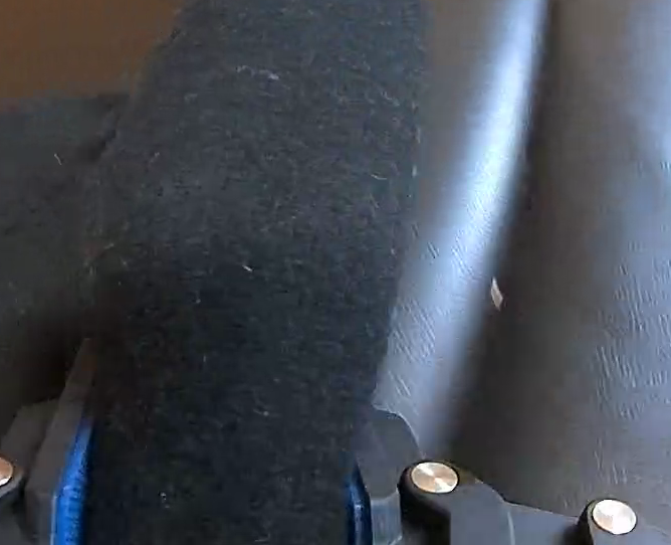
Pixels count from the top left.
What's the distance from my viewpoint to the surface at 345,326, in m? Around 0.095m.
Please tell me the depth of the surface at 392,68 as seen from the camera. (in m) The camera is 0.123m from the surface at 392,68.
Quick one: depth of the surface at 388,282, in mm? The surface at 388,282 sits about 105mm away.
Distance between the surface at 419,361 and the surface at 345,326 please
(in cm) About 8.0cm, straight-line.
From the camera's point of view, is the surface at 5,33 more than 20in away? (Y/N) N
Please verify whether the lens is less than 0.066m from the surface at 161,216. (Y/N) N
